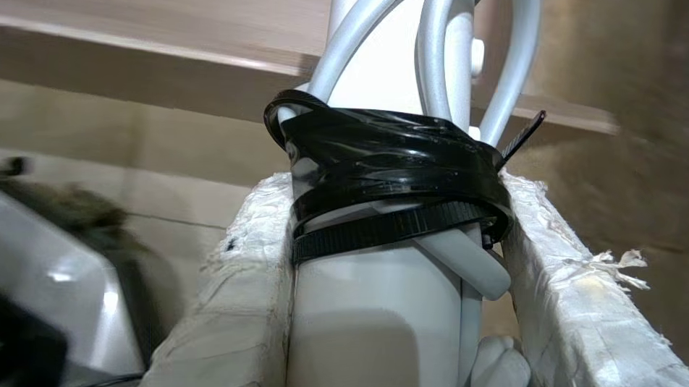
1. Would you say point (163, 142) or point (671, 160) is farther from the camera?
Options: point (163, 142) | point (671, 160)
point (163, 142)
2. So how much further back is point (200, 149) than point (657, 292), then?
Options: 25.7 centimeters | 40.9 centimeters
40.9 centimeters
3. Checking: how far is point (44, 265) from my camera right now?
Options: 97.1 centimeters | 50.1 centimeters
50.1 centimeters
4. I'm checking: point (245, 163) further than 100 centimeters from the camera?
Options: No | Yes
No
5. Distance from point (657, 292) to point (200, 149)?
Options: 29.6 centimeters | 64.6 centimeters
64.6 centimeters
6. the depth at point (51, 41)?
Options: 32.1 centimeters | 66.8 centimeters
32.1 centimeters
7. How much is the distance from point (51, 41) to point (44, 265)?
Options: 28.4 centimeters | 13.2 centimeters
28.4 centimeters
